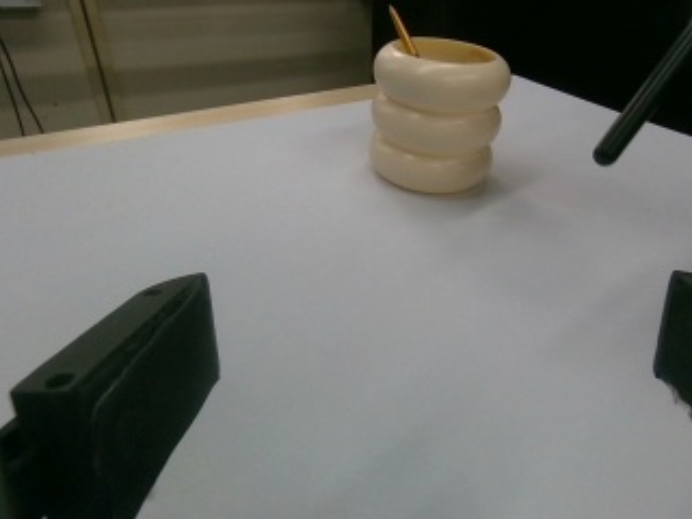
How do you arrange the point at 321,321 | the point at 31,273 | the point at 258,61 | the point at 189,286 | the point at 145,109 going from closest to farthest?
1. the point at 189,286
2. the point at 321,321
3. the point at 31,273
4. the point at 145,109
5. the point at 258,61

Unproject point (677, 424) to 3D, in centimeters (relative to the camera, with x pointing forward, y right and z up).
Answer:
(19.9, 15.1, -7.5)

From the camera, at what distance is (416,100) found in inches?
12.68

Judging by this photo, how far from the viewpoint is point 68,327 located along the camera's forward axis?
9.44 inches

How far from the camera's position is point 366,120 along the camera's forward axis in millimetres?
490

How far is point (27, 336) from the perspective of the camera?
0.23 metres

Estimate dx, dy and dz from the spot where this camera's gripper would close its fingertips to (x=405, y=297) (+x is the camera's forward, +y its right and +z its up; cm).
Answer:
(15.5, 1.4, -1.5)

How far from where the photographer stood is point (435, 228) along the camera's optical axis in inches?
12.82

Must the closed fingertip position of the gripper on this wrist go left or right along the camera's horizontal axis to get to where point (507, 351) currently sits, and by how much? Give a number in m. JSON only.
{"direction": "right", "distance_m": 0.062}

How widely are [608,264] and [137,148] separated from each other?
377 mm

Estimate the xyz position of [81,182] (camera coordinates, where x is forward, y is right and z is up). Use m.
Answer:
(0.354, -0.190, 0.056)

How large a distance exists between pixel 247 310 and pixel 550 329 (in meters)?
0.16

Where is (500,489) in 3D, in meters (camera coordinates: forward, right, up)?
(0.175, 0.060, -0.089)

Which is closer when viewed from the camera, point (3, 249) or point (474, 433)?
point (474, 433)

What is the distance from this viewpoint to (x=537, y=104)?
22.28 inches

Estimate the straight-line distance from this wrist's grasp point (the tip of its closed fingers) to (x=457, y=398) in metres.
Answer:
0.12

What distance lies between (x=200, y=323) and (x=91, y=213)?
0.28 meters

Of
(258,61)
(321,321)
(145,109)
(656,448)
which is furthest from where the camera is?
(258,61)

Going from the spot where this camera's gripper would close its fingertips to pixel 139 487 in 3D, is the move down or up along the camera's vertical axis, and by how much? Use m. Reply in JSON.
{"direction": "down", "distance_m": 0.025}

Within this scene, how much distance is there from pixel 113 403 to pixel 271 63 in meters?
1.73

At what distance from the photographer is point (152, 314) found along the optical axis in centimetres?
7.5

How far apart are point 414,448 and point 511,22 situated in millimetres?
1311

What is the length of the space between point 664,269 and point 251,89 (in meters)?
1.56

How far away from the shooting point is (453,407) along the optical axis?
20.6 cm

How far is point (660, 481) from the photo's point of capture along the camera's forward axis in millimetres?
178

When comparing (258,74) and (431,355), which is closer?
(431,355)

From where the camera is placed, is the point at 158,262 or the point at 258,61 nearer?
the point at 158,262
